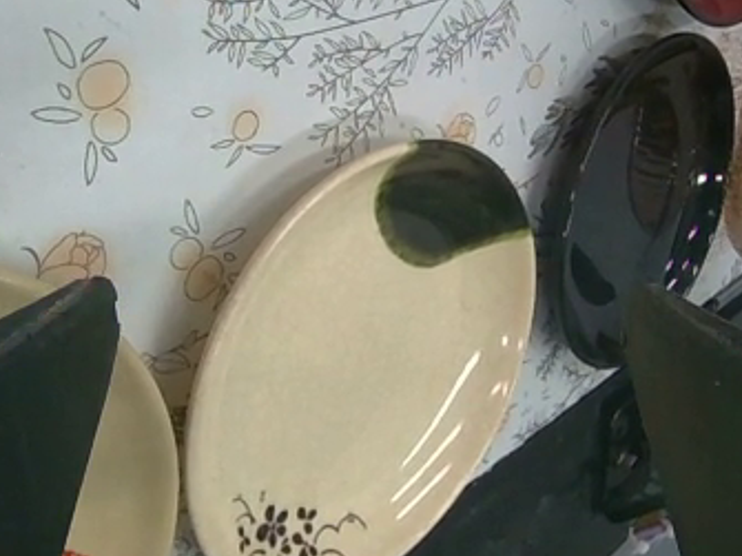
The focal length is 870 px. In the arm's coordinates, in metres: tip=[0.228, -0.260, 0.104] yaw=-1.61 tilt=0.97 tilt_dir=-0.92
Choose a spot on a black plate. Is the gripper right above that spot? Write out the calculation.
Black plate: pixel (643, 193)
Where the gripper would land: (101, 198)
Offset right in the image ≈ 0.258 m
Offset up in the image ≈ -0.057 m
Image right, in the arm's axes = (cos(yaw), sin(yaw)) = (cos(-1.61), sin(-1.61)) = (-0.039, -0.999)
Image up, in the arm's axes = (-sin(yaw), cos(yaw)) = (0.999, -0.039)
Move = offset right * image right + offset up * image up = 0.258 * (-0.039, -0.999) + (-0.057) * (0.999, -0.039) = (-0.067, -0.256) m
New position = tip + move = (0.228, -0.260) + (-0.067, -0.256) = (0.161, -0.516) m
Length of the move = sqrt((-0.067)^2 + (-0.256)^2) = 0.265 m
Lined up (within 0.02 m)? 0.265 >= 0.02, so no
